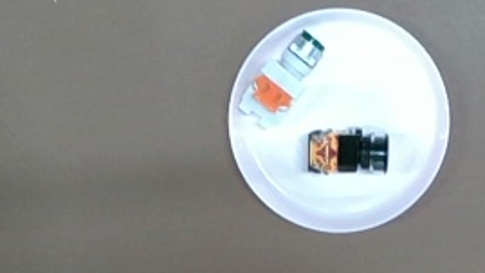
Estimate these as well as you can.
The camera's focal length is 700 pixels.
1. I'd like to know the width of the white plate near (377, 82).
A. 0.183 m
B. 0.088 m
A. 0.183 m
